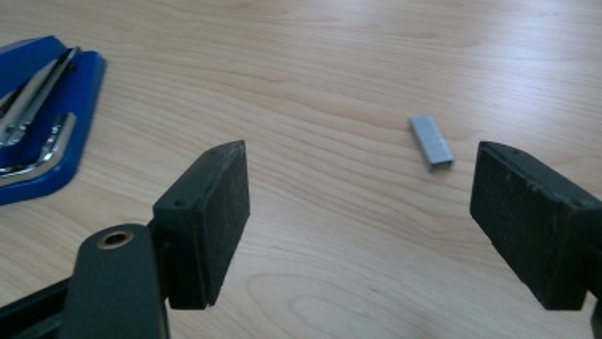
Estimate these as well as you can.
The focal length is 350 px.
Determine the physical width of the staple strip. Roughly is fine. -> 15 mm
